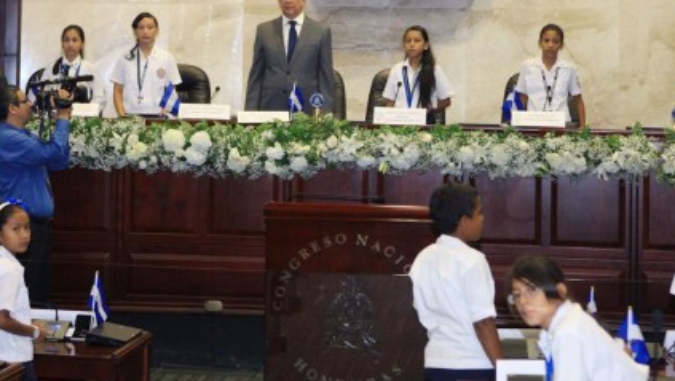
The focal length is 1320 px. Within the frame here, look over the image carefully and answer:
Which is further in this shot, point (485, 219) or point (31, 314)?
point (485, 219)

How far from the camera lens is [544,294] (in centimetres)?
411

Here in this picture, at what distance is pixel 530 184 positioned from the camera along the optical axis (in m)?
8.96

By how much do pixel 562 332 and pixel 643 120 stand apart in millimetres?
8743

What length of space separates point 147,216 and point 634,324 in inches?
180

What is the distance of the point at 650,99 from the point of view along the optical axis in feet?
40.6

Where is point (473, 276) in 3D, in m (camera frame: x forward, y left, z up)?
(5.07, -0.52, -0.33)

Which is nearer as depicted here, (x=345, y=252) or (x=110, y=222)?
(x=345, y=252)

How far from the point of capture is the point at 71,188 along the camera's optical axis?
30.1 ft

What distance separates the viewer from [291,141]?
8.65 metres

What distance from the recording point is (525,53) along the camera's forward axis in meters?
12.6

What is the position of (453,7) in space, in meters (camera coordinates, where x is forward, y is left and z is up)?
(12.63, -1.11, 1.76)

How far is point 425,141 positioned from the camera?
860 centimetres

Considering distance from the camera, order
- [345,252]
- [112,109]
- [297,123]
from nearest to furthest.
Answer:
[345,252] → [297,123] → [112,109]

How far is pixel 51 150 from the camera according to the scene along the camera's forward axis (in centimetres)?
778

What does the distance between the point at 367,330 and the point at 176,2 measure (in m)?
7.07

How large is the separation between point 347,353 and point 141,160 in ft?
9.32

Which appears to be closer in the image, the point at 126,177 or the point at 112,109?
the point at 126,177

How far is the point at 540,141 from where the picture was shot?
28.6 feet

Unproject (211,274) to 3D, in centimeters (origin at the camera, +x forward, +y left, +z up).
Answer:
(800, 76, -51)

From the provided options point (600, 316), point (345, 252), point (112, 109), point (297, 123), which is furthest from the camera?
point (112, 109)

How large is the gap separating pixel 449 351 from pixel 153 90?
19.7 feet

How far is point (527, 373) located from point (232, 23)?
8.56 m
